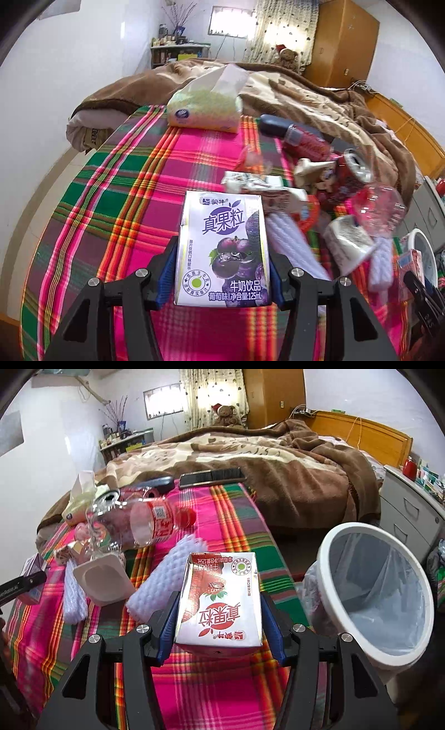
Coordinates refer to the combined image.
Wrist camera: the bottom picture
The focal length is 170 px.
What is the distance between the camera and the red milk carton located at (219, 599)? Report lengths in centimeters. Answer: About 10 cm
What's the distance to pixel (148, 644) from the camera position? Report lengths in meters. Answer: About 0.07 m
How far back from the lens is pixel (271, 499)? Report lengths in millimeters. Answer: About 538 mm
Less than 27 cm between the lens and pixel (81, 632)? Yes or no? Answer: Yes
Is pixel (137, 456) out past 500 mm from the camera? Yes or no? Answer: Yes
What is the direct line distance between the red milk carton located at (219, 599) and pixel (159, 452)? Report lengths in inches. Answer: About 50 in
